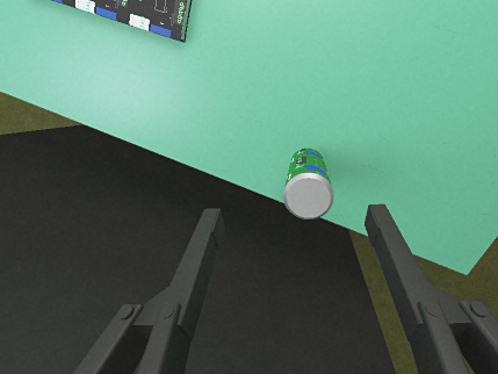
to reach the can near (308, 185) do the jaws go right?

Yes

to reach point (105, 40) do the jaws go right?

No

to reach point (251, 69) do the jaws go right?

No

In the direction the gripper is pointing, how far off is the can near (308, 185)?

0.095 metres

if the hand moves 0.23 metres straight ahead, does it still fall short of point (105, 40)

Yes

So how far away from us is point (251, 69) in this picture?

0.341 metres

